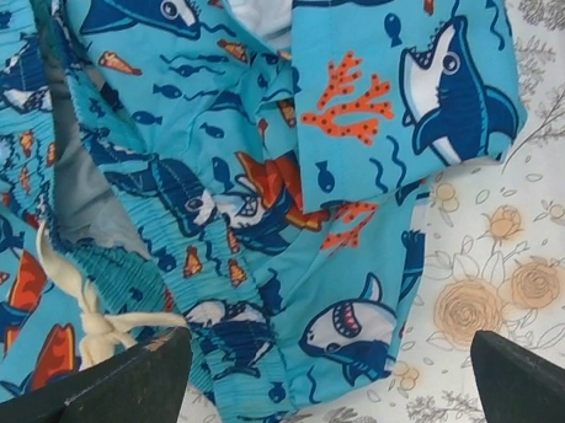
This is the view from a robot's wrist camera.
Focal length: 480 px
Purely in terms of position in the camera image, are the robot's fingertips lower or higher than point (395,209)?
Lower.
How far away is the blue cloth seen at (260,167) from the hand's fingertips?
14.2 cm.
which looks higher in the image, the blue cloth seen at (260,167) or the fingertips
The blue cloth seen at (260,167).
